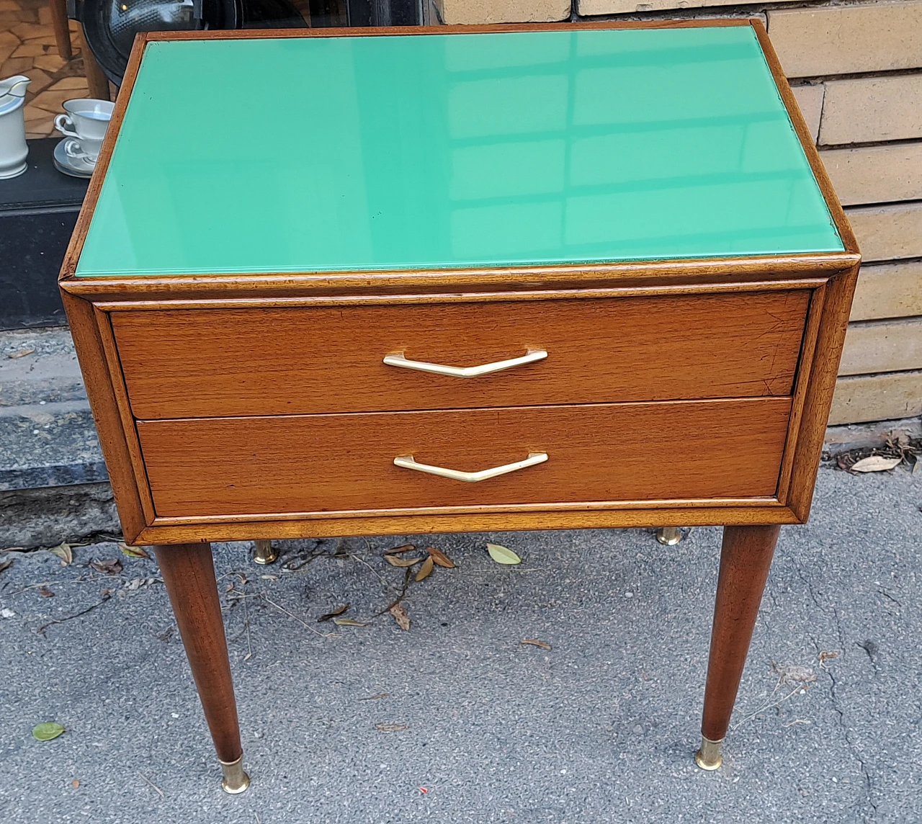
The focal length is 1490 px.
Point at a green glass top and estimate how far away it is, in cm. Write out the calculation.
Position in the image: (453, 153)
Edge pixels: (109, 164), (796, 142)
Span in pixels = √((796 − 109)² + (164 − 142)²) = 687 px
Actual span ≈ 53.7 cm
Depth = focal length × actual span / span in pixels = 1490 × 53.7 / 687 = 116.5 cm
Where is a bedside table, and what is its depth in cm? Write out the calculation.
Position in the image: (458, 297)
Edge pixels: (71, 313), (851, 286)
Span in pixels = √((851 − 71)² + (313 − 286)²) = 780 px
Actual span ≈ 59.4 cm
Depth = focal length × actual span / span in pixels = 1490 × 59.4 / 780 = 113.5 cm
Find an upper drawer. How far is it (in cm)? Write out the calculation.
Position in the image: (460, 339)
Edge pixels: (122, 366), (797, 345)
Span in pixels = √((797 − 122)² + (366 − 345)²) = 675 px
Actual span ≈ 49.6 cm
Depth = focal length × actual span / span in pixels = 1490 × 49.6 / 675 = 109.5 cm
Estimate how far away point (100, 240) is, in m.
1.080
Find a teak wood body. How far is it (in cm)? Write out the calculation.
Position in the image: (359, 408)
Edge pixels: (93, 396), (835, 374)
Span in pixels = √((835 − 93)² + (396 − 374)²) = 742 px
Actual span ≈ 55.5 cm
Depth = focal length × actual span / span in pixels = 1490 × 55.5 / 742 = 111.4 cm
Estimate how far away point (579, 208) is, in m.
1.110
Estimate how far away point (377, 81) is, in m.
1.269
